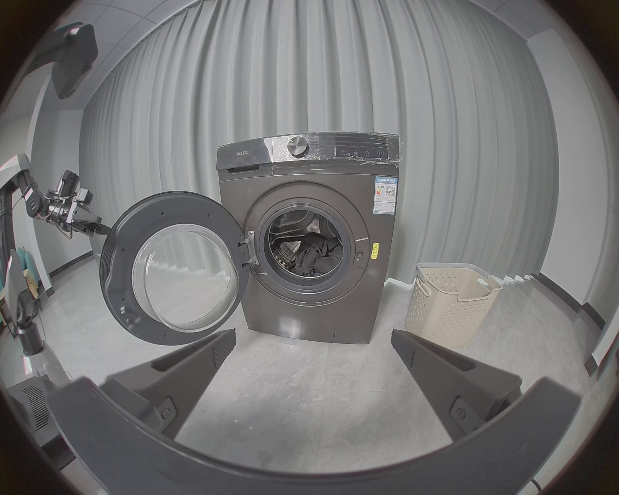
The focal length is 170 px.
[request] What's the length of the vector from the machine at (309, 238) to the basket at (454, 296)?
[reply] About 25.5 inches.
[request] Under 20 inches from the camera, the machine at (309, 238)? Write 1 for yes and 0 for no.
[reply] 0
[request] Depth reading at the basket at (454, 296)?
[reply] About 18.8 inches.
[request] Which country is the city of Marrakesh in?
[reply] Marrakesh is in Morocco.
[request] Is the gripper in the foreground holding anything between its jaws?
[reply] No, nothing
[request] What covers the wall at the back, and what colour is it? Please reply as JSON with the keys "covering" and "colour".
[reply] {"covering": "curtain", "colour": "grey"}
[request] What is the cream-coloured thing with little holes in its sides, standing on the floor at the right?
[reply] A plastic laundry basket
